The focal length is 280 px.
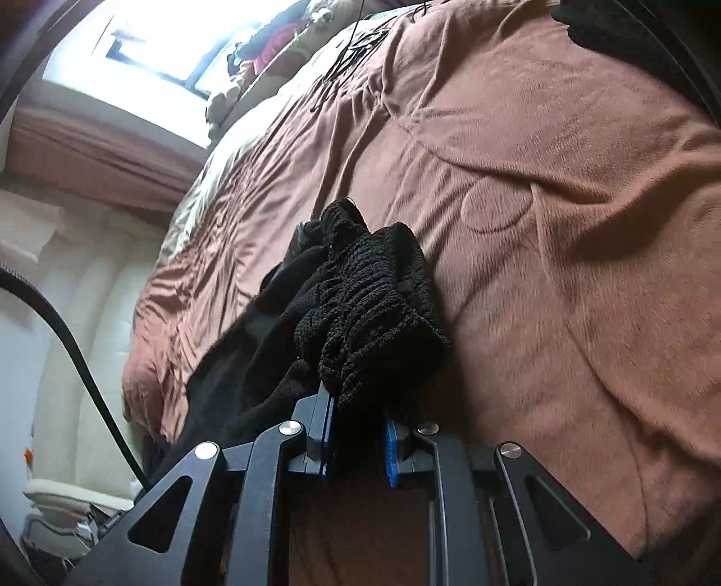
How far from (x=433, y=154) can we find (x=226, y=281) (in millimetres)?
472

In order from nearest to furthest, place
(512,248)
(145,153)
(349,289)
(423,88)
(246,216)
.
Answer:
(349,289)
(512,248)
(423,88)
(246,216)
(145,153)

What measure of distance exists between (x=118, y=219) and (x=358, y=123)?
145.0 cm

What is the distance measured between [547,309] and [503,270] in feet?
0.126

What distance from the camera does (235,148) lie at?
2.670ft

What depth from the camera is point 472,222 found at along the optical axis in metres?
0.181

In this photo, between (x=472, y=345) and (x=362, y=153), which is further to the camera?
(x=362, y=153)

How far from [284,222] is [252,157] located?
0.456 m

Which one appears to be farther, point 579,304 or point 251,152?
point 251,152

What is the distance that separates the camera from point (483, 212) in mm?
177

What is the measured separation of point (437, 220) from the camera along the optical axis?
203 millimetres

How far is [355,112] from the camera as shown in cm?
36.0

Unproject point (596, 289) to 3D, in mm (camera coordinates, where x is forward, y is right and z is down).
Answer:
(109, 125, -10)

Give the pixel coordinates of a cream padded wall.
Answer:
[67,293]

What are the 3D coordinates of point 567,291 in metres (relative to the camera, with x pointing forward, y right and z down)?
(0.123, 0.114, -0.009)

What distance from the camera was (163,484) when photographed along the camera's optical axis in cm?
5.0

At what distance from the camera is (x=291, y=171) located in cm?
45.3

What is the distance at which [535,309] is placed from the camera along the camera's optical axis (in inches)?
5.40

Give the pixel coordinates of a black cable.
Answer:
(83, 369)
